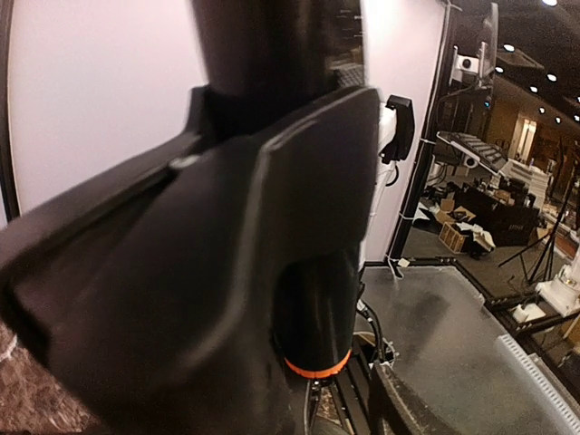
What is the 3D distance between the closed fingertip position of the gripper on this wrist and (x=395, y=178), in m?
0.492

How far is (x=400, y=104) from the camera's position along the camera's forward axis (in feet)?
1.233

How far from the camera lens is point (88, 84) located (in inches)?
20.45

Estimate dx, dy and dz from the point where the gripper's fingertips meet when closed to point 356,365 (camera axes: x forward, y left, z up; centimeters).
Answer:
(40.5, -12.8, -20.4)

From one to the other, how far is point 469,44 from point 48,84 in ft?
3.168

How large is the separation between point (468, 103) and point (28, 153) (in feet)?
3.390

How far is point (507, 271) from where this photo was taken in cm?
251.0

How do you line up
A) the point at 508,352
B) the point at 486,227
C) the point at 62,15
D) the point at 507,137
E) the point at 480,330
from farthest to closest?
the point at 507,137
the point at 486,227
the point at 480,330
the point at 508,352
the point at 62,15

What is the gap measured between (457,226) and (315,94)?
3419 mm

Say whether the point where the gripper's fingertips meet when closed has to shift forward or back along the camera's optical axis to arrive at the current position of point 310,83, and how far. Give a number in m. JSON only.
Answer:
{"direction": "back", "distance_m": 0.040}

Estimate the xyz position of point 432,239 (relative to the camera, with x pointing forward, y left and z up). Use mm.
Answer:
(2977, -1563, -215)

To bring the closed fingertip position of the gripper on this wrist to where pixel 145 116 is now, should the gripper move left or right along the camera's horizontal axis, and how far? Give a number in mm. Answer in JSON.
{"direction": "left", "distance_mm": 284}

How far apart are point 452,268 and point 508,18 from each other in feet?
14.602

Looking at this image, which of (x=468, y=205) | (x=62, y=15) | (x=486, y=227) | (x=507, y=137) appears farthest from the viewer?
(x=507, y=137)

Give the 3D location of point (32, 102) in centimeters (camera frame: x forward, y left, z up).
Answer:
(50.3, 55.9, 25.9)

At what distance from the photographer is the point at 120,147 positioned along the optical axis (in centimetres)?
59.2

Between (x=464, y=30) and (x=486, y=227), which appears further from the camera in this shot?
(x=486, y=227)

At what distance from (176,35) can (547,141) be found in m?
5.640

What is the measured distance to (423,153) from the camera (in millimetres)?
692

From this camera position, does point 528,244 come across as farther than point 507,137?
No

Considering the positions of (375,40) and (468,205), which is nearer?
(375,40)

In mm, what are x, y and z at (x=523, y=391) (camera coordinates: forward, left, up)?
(430, -490, -350)

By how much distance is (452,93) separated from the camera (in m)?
0.615

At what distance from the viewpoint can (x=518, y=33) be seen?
3.014 meters

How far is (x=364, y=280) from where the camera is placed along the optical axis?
0.746 metres

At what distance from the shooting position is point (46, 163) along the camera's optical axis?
56.9 cm

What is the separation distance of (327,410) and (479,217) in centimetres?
346.3
